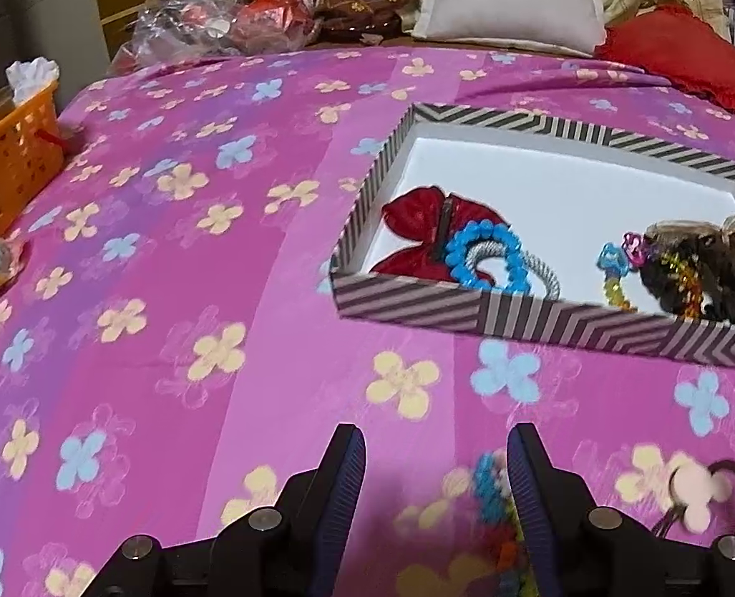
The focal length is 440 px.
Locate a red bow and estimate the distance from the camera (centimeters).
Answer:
(416, 218), 28.1 centimeters

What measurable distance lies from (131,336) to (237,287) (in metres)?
0.079

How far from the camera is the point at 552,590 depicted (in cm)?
6.2

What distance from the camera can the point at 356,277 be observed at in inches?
8.53

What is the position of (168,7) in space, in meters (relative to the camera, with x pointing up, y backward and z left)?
(0.614, -0.719, 0.451)

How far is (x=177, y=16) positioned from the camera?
74.8cm

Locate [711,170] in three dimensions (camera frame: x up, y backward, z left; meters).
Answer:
(0.127, -0.304, -0.312)

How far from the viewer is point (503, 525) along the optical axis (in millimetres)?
157

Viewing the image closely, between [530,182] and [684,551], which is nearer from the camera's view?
[684,551]

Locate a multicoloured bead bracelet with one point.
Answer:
(502,565)

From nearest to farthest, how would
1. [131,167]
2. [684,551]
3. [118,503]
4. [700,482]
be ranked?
1. [684,551]
2. [700,482]
3. [118,503]
4. [131,167]

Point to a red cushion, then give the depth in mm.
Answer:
(695, 50), 529 mm

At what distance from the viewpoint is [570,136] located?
0.339 m

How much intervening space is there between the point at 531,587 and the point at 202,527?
0.144 metres

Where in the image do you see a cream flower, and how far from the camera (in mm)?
[699, 490], 144 mm

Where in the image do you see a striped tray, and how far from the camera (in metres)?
[581, 329], 0.201 metres

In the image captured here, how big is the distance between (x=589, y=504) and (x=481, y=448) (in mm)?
114

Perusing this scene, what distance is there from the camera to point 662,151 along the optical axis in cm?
31.4

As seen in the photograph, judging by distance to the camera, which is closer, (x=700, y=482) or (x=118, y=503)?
(x=700, y=482)

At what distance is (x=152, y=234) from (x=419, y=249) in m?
0.221

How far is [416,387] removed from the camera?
0.696ft

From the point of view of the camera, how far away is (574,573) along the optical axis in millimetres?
60
